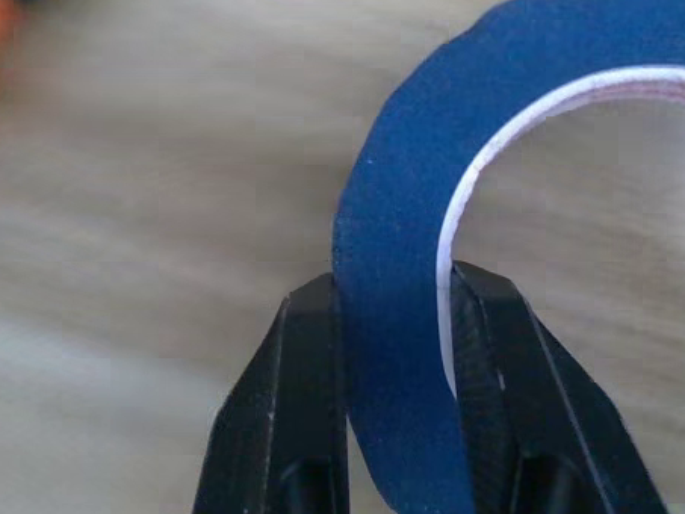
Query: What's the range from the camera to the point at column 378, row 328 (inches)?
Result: around 3.8 in
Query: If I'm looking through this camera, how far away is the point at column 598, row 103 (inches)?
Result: around 4.4 in
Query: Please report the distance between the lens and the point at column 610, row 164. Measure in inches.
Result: around 4.5 in
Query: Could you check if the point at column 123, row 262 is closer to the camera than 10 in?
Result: yes
